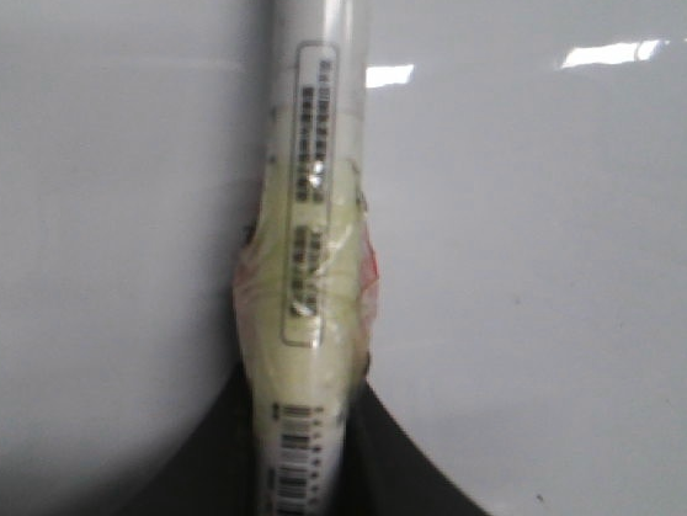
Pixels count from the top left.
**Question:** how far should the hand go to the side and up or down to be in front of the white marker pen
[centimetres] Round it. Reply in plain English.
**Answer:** Roughly 0 centimeters right and 4 centimeters up.

